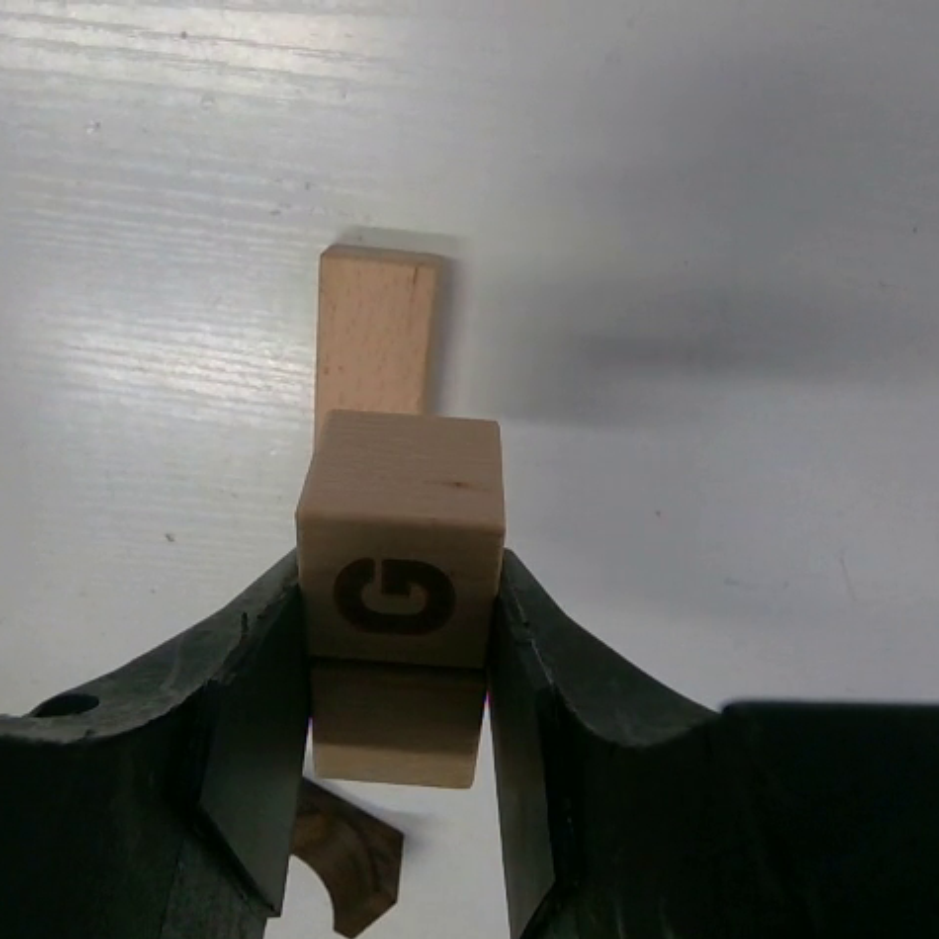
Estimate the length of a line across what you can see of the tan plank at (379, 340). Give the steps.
Physical span ~ 3.2 cm
Edge pixels: (316, 338), (440, 343)
Span in the image = sqrt((440 - 316)**2 + (343 - 338)**2) = 124 px
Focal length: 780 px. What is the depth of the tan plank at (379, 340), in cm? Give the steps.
Distance from the camera = focal length * physical span / span in the image = 780 * 3.2 / 124 = 20.1 cm
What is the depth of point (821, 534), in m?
0.236
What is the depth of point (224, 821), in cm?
8.2
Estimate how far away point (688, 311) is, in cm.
20.9
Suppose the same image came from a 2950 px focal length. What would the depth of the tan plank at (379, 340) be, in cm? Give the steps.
Distance from the camera = focal length * physical span / span in the image = 2950 * 3.2 / 124 = 76.1 cm
